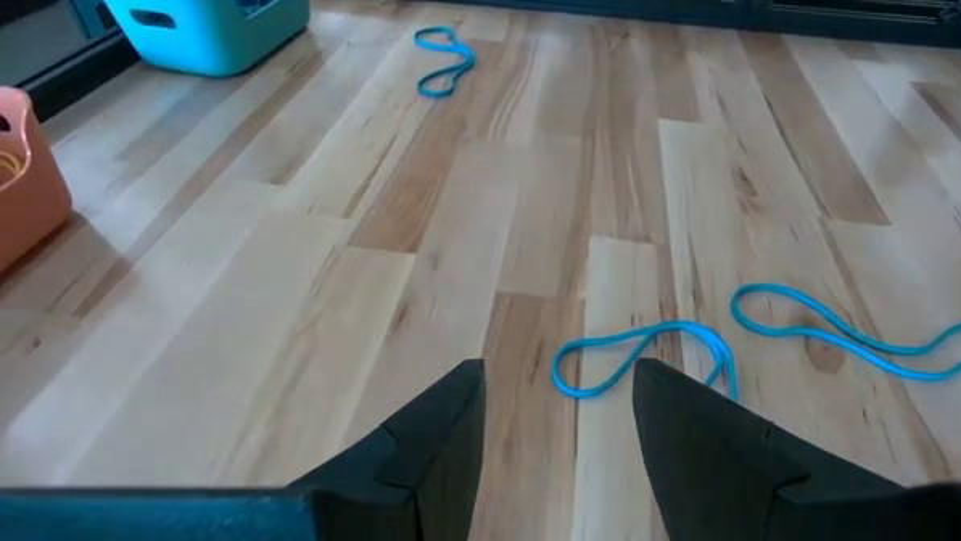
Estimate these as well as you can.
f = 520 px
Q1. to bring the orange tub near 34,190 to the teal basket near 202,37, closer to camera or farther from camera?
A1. farther

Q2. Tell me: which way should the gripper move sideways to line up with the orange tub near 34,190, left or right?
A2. left

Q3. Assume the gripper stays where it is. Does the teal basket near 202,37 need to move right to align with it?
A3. yes

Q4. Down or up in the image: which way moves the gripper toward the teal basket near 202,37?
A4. up

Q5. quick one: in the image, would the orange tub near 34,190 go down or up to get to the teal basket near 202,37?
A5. up

